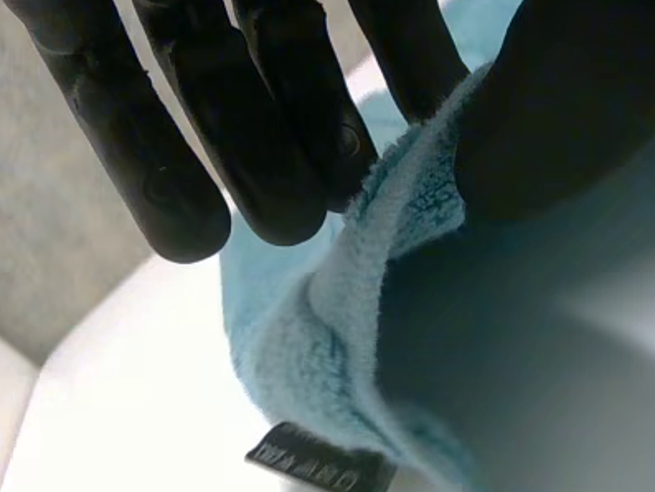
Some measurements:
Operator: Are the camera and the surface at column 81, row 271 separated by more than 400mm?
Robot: yes
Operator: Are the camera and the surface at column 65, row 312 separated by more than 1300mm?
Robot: no
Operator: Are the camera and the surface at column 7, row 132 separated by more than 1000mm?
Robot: no
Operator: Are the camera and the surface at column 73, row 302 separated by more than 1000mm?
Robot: no
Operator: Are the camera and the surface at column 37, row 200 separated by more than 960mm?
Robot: no
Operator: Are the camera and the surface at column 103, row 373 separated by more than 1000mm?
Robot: no
